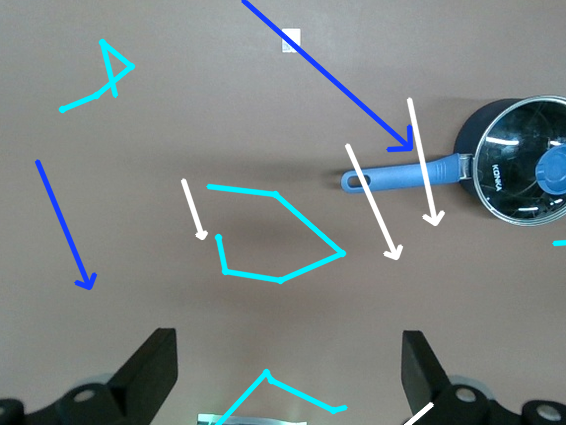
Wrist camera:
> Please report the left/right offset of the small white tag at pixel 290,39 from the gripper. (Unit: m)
left: 0.025
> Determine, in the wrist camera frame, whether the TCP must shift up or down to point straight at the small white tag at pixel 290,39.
up
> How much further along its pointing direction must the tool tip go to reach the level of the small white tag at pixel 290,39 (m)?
0.378
